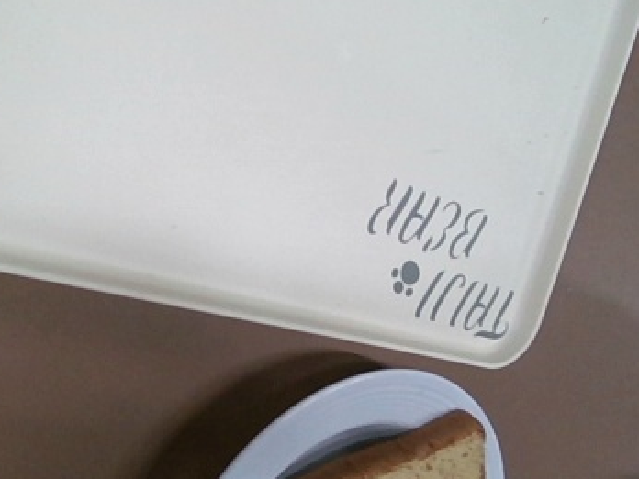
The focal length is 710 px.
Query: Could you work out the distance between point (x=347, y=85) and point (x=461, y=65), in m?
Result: 0.074 m
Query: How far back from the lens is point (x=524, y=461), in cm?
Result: 48.3 cm
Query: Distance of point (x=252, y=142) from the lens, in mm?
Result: 315 mm
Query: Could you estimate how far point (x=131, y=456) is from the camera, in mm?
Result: 309 mm
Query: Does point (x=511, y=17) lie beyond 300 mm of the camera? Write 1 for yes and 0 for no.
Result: 1
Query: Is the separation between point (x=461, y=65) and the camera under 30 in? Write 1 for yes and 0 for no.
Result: 1
